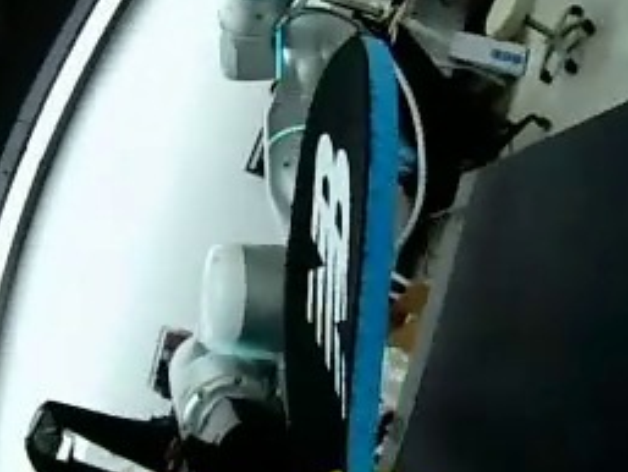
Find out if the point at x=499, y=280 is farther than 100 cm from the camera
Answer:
no
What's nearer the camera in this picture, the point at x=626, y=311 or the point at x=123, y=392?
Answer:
The point at x=626, y=311 is closer.
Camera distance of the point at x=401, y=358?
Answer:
Its depth is about 262 cm.
